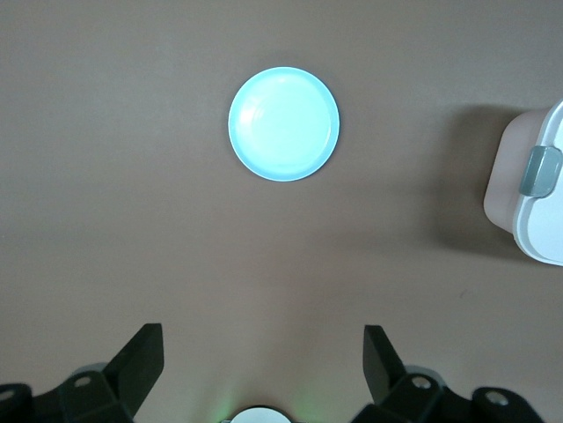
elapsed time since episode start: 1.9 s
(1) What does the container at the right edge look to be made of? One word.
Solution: Plastic
(2) For this image, is the camera closer to the blue plate at column 283, row 122 or not, when compared with the box at column 528, row 189?
Solution: no
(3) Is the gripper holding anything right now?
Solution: No, the gripper is open and empty.
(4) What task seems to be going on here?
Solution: The open gripper seems to be getting ready to pick up the light blue round dish.
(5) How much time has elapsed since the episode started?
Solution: 1.9 s
